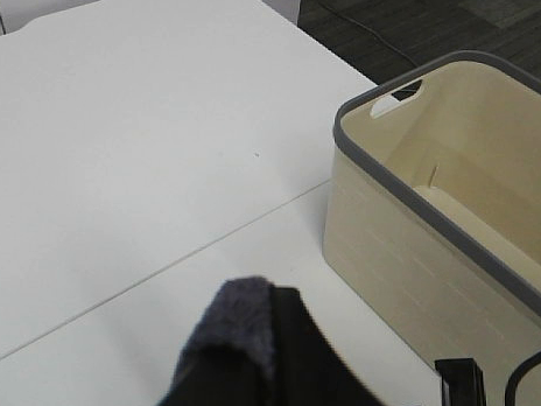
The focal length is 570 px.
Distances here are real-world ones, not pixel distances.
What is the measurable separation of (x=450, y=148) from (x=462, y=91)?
0.286 feet

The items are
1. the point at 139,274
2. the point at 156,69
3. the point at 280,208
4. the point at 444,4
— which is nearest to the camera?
the point at 139,274

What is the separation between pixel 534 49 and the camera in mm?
2455

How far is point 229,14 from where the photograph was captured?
1088 millimetres

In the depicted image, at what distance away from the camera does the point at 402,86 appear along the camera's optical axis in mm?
630

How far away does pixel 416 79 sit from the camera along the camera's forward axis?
641 mm

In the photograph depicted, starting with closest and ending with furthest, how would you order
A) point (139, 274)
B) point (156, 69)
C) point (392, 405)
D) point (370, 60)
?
1. point (392, 405)
2. point (139, 274)
3. point (156, 69)
4. point (370, 60)

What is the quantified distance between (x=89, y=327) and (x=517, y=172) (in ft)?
1.716

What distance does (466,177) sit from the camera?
75.8 cm

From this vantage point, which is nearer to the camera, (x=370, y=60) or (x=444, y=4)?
(x=370, y=60)

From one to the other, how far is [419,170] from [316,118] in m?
0.196

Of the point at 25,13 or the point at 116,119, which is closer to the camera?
the point at 116,119

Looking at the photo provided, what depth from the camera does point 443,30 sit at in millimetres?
2510

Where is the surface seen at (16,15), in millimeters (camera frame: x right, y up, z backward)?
(-458, 339, -1028)

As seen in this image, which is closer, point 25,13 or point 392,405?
point 392,405

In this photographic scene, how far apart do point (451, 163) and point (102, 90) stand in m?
0.542

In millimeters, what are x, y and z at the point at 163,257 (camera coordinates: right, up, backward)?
(-129, -66, -699)

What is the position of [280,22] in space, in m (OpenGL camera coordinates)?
(0.019, 0.342, -1.082)

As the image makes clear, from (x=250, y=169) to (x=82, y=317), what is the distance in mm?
303

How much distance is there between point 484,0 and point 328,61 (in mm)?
2060

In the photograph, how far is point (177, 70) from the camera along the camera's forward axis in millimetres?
956

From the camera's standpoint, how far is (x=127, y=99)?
2.937 feet

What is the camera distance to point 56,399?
576 mm
